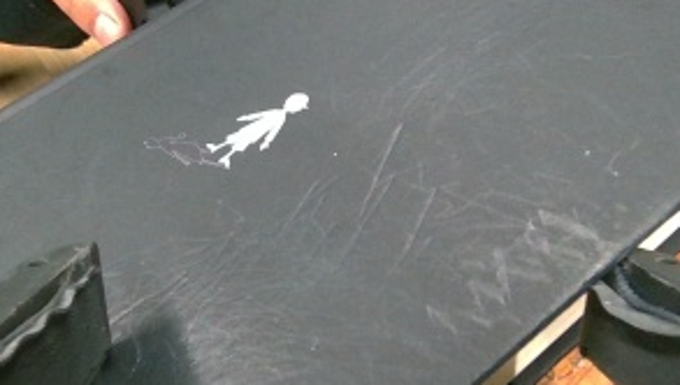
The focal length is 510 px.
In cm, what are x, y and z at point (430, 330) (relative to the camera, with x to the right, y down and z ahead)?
(1.5, 2.3, 8.2)

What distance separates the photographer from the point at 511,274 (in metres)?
0.086

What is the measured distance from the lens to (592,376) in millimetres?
114

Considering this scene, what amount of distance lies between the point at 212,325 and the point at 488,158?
0.063 meters

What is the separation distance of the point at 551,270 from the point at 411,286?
0.023 meters

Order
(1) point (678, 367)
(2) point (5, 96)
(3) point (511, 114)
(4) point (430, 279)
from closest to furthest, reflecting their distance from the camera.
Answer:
(1) point (678, 367)
(4) point (430, 279)
(3) point (511, 114)
(2) point (5, 96)

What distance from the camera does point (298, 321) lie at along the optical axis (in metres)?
0.087

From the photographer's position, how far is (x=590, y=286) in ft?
0.275

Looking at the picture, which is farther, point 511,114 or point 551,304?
point 511,114

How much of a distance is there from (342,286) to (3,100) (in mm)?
317

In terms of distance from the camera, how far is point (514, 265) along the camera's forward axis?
0.287 feet

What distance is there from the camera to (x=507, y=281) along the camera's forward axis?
8.6 cm

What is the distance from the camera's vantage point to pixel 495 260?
89 mm

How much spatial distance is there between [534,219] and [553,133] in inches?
0.86

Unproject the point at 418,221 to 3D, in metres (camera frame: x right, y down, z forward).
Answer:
(0.015, 0.006, 0.096)

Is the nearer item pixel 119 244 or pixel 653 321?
pixel 653 321

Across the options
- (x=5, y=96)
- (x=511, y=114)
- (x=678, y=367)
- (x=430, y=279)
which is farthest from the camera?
(x=5, y=96)

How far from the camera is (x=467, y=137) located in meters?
0.107

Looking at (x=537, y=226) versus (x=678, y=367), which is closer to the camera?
(x=678, y=367)

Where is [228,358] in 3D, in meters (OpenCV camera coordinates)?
(-0.019, 0.029, 0.084)

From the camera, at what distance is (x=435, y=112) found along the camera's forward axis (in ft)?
0.378
